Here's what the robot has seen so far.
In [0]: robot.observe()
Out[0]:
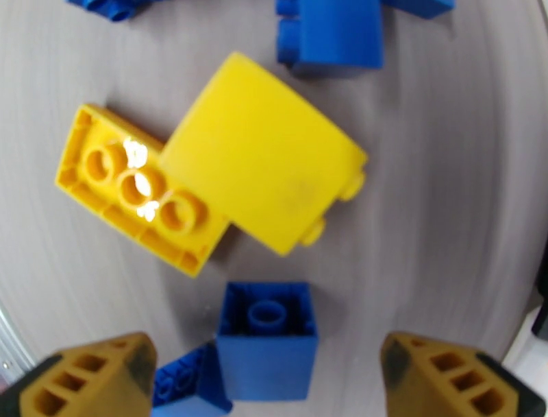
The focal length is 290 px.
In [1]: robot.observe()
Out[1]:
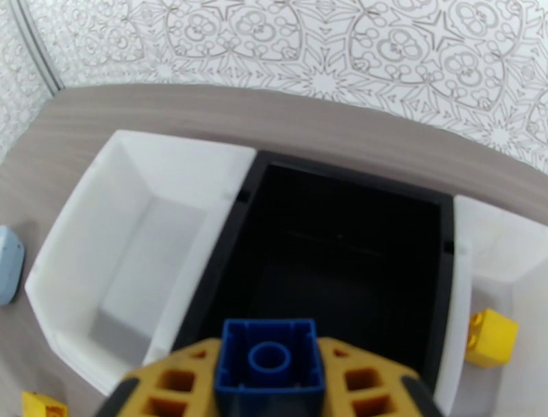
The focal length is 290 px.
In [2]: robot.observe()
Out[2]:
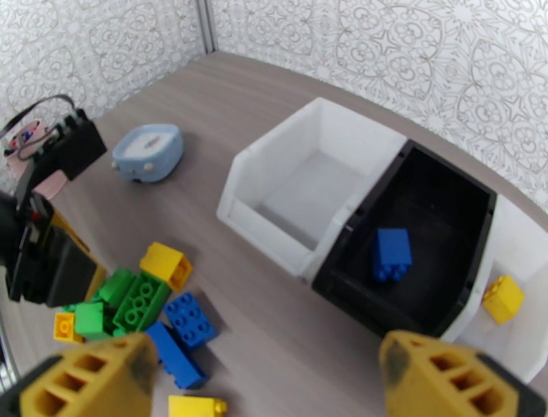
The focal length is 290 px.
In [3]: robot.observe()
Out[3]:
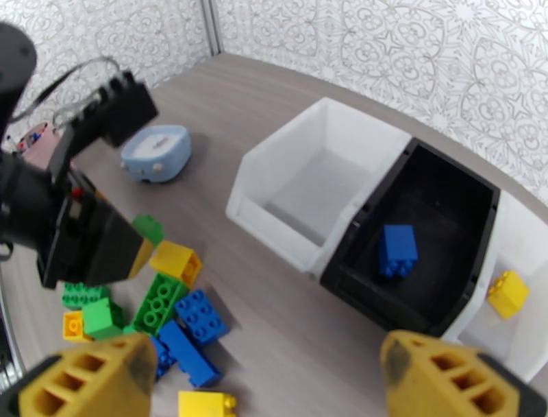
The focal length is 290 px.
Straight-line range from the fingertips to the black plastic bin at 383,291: 156 mm.
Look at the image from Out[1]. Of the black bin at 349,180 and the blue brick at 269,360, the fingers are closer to the blue brick.
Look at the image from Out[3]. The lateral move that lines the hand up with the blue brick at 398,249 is 116 mm right.
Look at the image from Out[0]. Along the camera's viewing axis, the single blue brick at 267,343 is 80 mm out.
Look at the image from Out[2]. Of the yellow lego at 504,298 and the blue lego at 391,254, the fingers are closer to the blue lego.
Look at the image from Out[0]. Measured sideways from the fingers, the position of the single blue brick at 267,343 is 4 mm left.
